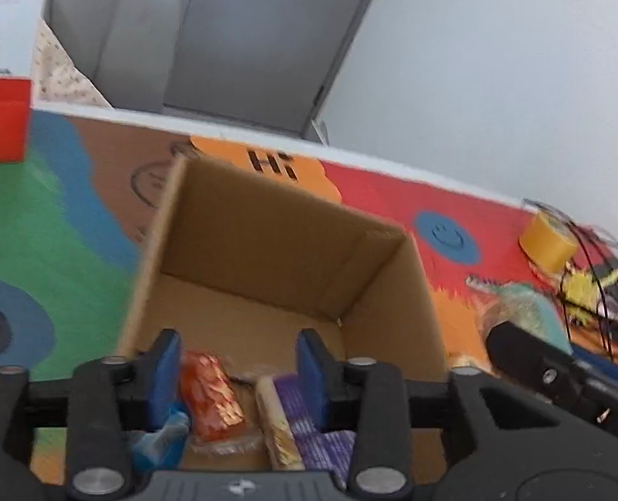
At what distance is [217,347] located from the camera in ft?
0.97

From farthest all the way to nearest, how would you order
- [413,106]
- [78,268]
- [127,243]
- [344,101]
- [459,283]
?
[344,101], [413,106], [459,283], [127,243], [78,268]

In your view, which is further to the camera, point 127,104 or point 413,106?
point 413,106

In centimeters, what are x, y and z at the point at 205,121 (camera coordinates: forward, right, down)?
(201.8, -44.7, -56.5)

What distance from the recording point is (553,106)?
3.417 ft

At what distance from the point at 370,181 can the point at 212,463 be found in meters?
0.41

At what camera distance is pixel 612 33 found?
865 mm

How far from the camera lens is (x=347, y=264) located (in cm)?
32.2

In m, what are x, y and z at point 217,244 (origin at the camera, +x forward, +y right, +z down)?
(0.304, -0.058, -0.004)

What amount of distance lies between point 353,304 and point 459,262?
223mm

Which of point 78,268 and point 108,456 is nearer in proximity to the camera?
point 108,456

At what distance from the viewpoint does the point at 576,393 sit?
0.13 metres

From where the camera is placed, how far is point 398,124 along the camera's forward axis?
5.324ft

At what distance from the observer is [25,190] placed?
0.33 metres

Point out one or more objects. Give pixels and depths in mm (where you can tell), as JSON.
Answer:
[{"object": "blue snack packet", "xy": [157, 438]}, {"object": "open cardboard box", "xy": [278, 245], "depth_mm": 309}, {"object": "purple packet", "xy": [303, 413]}, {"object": "orange packet", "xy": [213, 397], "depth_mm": 242}]

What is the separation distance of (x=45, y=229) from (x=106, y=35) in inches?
24.38

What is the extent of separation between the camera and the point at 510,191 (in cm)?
116.4

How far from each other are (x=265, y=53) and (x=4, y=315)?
1.86 m
